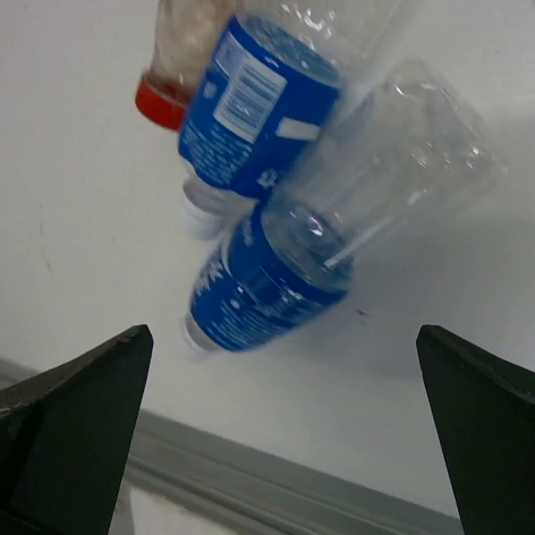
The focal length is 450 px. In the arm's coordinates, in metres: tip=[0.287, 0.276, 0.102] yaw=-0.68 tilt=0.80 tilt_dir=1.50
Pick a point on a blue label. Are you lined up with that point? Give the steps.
Blue label: pixel (266, 93)
Going straight down, the gripper lands at: (389, 270)
Gap right in the picture: about -0.037 m
Gap up in the picture: about 0.087 m
Picture right, in the arm's axes = (cos(yaw), sin(yaw)) = (cos(-0.68), sin(-0.68)) = (0.778, -0.629)
Picture up, in the arm's axes = (-sin(yaw), cos(yaw)) = (0.629, 0.778)
Move = gap right * picture right + gap up * picture up = -0.037 * (0.778, -0.629) + 0.087 * (0.629, 0.778) = (0.026, 0.091) m
Target = tip + move = (0.287, 0.276) + (0.026, 0.091) = (0.313, 0.367) m
Distance to move = sqrt(0.026^2 + 0.091^2) = 0.095 m
Lined up (within 0.02 m)? 0.095 >= 0.02, so no
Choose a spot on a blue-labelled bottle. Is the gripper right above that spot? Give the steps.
Blue-labelled bottle: pixel (408, 161)
Going straight down, the gripper lands at: (389, 270)
Gap right in the picture: about 0.008 m
Gap up in the picture: about 0.058 m
Picture right, in the arm's axes = (cos(yaw), sin(yaw)) = (cos(-0.68), sin(-0.68)) = (0.778, -0.629)
Picture up, in the arm's axes = (-sin(yaw), cos(yaw)) = (0.629, 0.778)
Move = gap right * picture right + gap up * picture up = 0.008 * (0.778, -0.629) + 0.058 * (0.629, 0.778) = (0.043, 0.040) m
Target = tip + move = (0.287, 0.276) + (0.043, 0.040) = (0.330, 0.316) m
Distance to move = sqrt(0.043^2 + 0.040^2) = 0.059 m
Lined up (within 0.02 m)? 0.059 >= 0.02, so no
